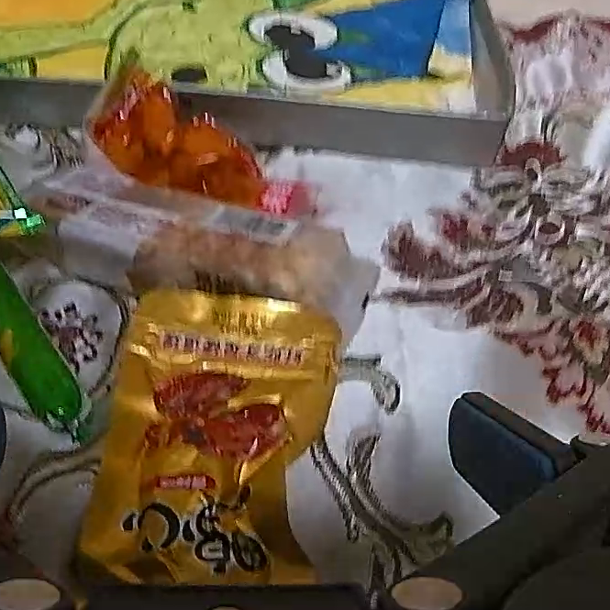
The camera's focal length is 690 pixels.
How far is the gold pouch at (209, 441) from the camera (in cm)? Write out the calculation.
Actual size ≈ 5.3 cm
Edges: (106, 429), (301, 453)
Apparent size = √((301 - 106)² + (453 - 429)²) = 196 px
Distance = focal length · actual size / apparent size = 690 · 5.3 / 196 = 18.7 cm
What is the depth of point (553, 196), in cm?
31.5
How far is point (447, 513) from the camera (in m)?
0.172
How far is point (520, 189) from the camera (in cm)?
32.3
